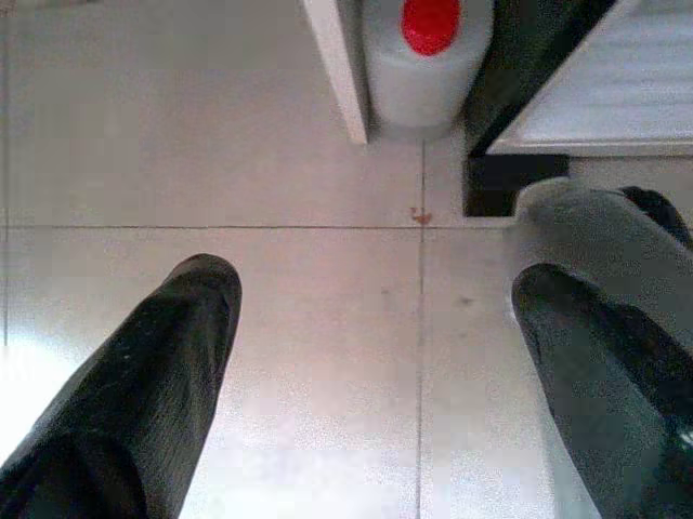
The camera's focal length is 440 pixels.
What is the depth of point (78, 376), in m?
0.061
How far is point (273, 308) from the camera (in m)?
0.565
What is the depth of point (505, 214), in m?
0.500
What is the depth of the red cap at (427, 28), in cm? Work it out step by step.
Physical span ≈ 4.2 cm
Edge pixels: (401, 28), (458, 28)
Apparent span = 458 − 401 = 57 px
Depth = focal length × physical span ÷ apparent span = 440 × 4.2 ÷ 57 = 32.4 cm
